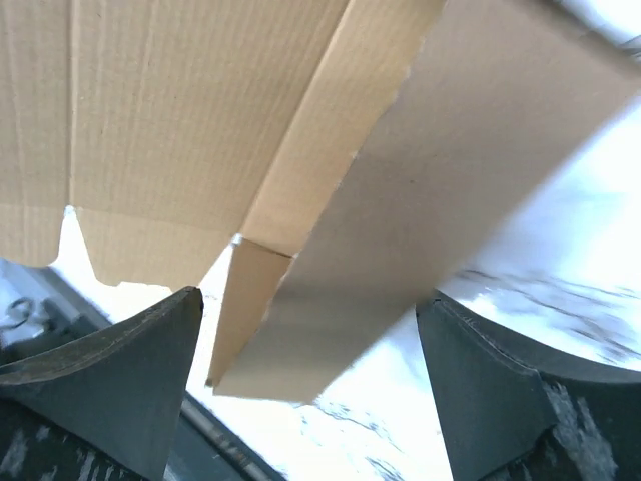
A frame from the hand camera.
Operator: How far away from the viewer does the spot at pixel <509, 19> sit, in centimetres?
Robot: 8.1 cm
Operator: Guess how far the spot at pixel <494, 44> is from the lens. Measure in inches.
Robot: 3.3 in
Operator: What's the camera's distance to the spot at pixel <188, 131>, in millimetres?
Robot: 179 mm
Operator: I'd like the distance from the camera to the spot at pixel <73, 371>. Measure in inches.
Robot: 2.9 in
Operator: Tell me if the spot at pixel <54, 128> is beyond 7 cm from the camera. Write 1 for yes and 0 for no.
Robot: 1
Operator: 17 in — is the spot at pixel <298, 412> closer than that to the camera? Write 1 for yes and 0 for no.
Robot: 1
